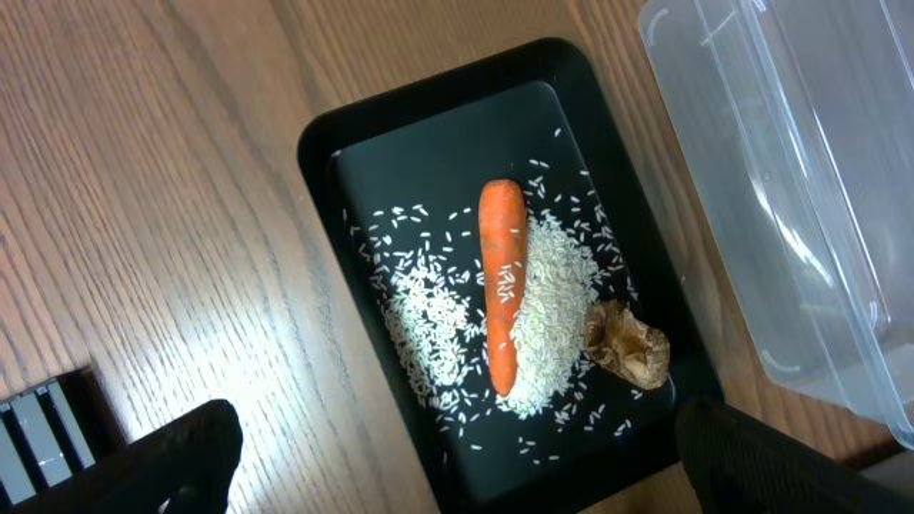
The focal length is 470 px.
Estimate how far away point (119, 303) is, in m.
0.282
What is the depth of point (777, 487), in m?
0.068
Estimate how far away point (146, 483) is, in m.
0.068
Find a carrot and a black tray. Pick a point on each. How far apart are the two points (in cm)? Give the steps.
Carrot: pixel (503, 209), depth ≈ 28.6 cm
Black tray: pixel (407, 149), depth ≈ 30.5 cm
Offset across the image ≈ 7.4 cm
Depth offset = 30.5 − 28.6 = 1.9 cm
Total distance = √(offset across the image² + depth offset²) = √(7.4² + 1.9²) = 7.6 cm
